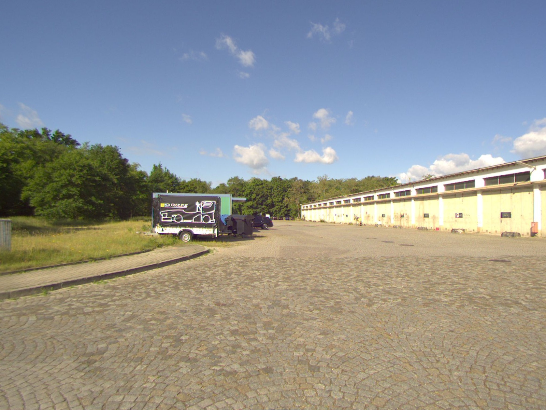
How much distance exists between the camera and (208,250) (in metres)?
13.8

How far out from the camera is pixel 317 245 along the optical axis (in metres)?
15.9

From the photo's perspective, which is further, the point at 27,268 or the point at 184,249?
the point at 184,249

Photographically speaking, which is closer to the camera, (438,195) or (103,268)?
(103,268)

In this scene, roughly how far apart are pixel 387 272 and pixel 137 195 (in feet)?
239

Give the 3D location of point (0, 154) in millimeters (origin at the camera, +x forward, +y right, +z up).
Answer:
(58551, -46649, 8230)

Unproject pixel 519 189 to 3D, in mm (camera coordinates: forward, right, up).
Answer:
(26077, 19386, 1168)

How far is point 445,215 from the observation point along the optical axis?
117 ft

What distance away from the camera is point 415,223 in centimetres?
4165

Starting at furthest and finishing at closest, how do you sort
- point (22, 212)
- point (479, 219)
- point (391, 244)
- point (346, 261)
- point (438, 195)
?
point (22, 212)
point (438, 195)
point (479, 219)
point (391, 244)
point (346, 261)

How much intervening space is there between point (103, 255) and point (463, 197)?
32.7m

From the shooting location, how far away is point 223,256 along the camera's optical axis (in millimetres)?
11785

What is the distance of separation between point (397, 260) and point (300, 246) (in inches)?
211

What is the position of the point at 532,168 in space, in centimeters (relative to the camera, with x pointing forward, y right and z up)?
(2480, 1947, 259)

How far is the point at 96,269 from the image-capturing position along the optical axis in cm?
873

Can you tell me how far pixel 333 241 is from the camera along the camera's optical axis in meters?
18.9

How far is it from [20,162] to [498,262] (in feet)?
223

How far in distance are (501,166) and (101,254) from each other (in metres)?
30.2

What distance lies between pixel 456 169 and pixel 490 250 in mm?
21638

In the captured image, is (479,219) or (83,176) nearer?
(479,219)

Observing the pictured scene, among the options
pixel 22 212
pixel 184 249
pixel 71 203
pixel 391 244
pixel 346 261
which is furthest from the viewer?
pixel 22 212

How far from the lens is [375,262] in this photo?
1017 centimetres

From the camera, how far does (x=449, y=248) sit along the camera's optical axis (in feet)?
48.2
